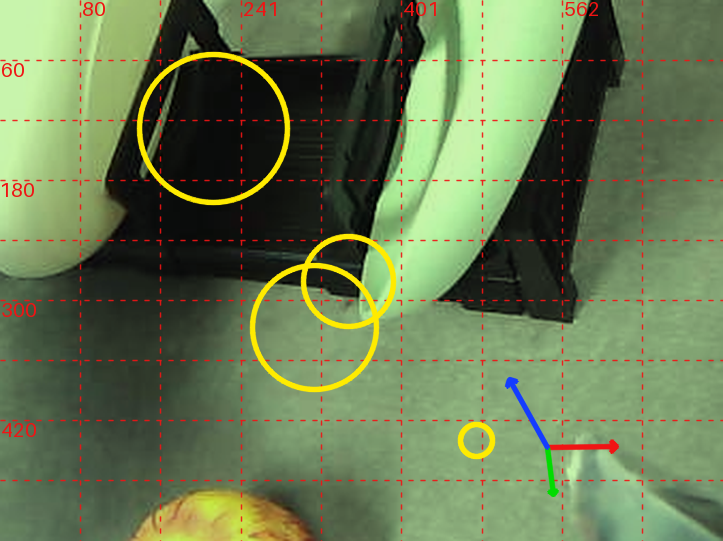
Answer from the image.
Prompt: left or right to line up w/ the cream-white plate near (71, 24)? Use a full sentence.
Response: In this image, the cream-white plate near (71, 24) sits on the gripper's left.

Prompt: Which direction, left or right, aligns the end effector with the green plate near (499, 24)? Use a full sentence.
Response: The lateral correction needed for the green plate near (499, 24) is to the right.

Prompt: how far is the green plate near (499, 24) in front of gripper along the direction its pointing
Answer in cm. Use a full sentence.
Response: The remaining forward travel before the fingers are even with the green plate near (499, 24) is 12.0 centimetres.

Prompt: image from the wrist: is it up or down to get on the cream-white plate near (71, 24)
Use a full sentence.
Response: For the jaws to point directly at the cream-white plate near (71, 24), the camera frame direction is up.

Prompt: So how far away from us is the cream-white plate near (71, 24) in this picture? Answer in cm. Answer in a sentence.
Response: The distance between the camera and the cream-white plate near (71, 24) comes out to 32.3 centimetres.

